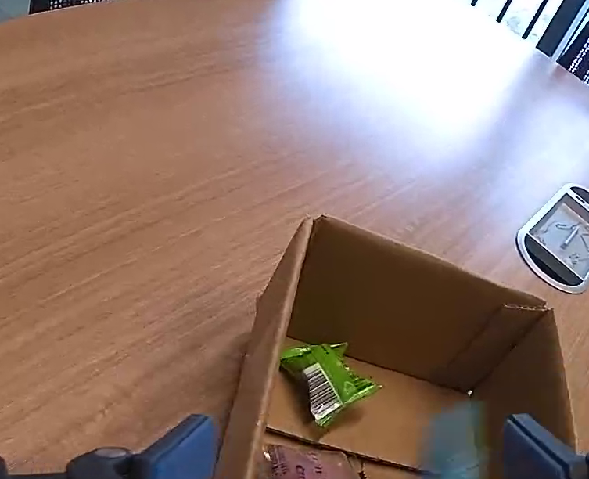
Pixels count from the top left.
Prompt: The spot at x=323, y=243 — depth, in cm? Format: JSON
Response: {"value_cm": 32.3}

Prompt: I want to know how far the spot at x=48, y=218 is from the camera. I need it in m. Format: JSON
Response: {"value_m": 0.395}

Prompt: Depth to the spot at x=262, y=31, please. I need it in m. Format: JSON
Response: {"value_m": 0.727}

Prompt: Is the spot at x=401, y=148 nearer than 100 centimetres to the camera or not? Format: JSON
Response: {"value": true}

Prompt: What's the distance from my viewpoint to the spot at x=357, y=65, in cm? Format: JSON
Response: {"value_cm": 73.3}

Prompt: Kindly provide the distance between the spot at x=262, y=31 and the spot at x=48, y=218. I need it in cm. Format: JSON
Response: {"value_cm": 43.7}

